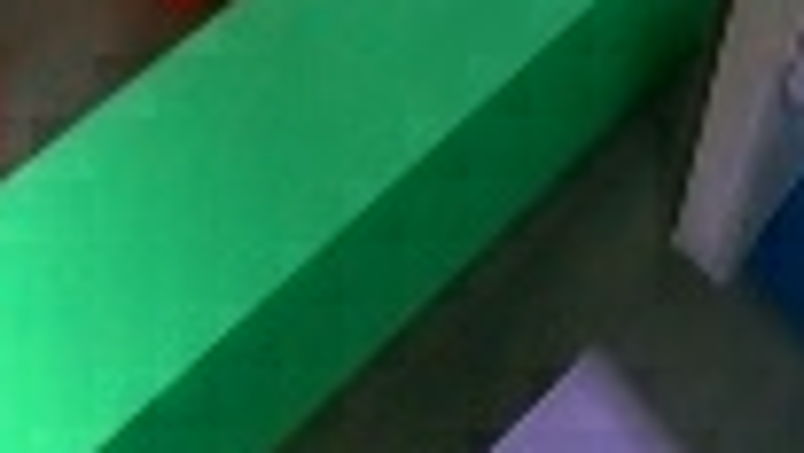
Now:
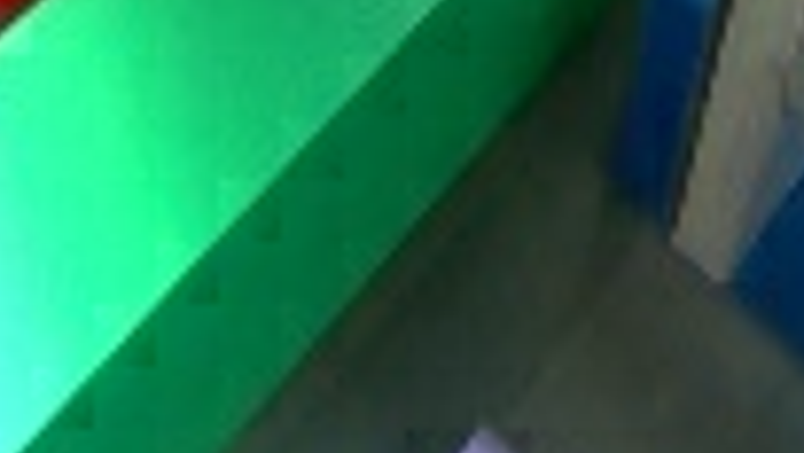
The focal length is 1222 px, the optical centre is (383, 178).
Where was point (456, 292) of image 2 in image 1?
[546, 278]
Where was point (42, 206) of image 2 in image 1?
[238, 161]
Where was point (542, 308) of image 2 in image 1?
[616, 300]
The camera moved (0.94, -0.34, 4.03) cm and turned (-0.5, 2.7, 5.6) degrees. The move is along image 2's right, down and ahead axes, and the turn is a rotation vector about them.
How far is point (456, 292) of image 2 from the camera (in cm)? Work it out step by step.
In image 1: (546, 278)
Lens distortion: small, but non-square pixels can throw off triangulation
Estimated depth ≈ 18.3 cm
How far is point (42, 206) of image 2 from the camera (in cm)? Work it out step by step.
In image 1: (238, 161)
Lens distortion: small
With the camera's turn undone = (238, 161) rotated by (0.5, -2.7, -5.6) degrees = (178, 167)
Shift in x = 178 - 42 = 136 px
Pixels from centre = 178 - 383 = -205 px
Depth = (focal length · move right - pixels from centre · move ahead) / shift = (1222 · 0.94 - (-205) · 4.03) / 136 = (1148.68 - (-826.15)) / 136 = 1974.83 / 136 = 14.5 cm
